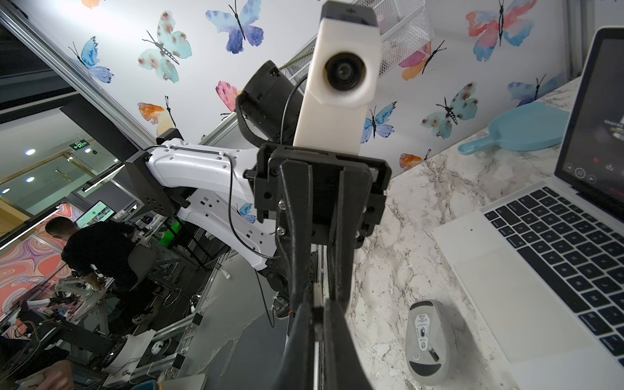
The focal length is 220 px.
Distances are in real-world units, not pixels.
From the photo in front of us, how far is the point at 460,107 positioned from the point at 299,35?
0.465 m

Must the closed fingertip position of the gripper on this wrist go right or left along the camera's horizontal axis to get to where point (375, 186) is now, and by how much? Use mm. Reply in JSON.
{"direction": "right", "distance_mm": 46}

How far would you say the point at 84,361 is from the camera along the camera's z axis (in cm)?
75.3

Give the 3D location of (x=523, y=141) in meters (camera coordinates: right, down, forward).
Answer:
(0.428, -0.100, 0.444)

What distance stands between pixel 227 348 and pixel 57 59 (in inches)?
31.56

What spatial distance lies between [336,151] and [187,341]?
0.864 m

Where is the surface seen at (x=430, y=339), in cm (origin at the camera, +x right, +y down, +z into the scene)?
(16.0, 18.6, 29.9)

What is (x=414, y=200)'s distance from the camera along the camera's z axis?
0.537m

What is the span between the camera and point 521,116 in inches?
19.31

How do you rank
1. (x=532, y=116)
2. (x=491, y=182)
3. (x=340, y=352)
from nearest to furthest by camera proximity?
(x=340, y=352), (x=491, y=182), (x=532, y=116)

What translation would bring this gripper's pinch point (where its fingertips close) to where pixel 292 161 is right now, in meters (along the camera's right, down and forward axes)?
(-0.014, -0.070, 0.044)

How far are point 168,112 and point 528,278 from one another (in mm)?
848

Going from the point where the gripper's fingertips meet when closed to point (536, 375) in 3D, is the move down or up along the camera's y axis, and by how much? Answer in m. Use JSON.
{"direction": "down", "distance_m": 0.141}

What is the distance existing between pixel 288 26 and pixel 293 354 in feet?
2.066

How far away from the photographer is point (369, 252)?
20.29 inches

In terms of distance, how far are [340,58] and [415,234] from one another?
1.467ft

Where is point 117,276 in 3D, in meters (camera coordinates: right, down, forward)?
(-1.935, 0.762, 2.154)

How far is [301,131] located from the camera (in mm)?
147

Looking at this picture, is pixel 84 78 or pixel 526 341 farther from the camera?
pixel 84 78

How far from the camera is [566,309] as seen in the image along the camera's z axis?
0.870 ft

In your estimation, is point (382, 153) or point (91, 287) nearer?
point (382, 153)

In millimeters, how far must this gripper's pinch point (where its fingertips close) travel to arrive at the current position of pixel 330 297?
11

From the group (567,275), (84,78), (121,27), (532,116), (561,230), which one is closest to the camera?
(567,275)

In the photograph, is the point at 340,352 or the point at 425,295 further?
the point at 425,295

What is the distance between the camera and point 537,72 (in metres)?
0.540

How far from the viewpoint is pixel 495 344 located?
0.287 meters

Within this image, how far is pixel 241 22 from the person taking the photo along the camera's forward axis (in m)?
0.528
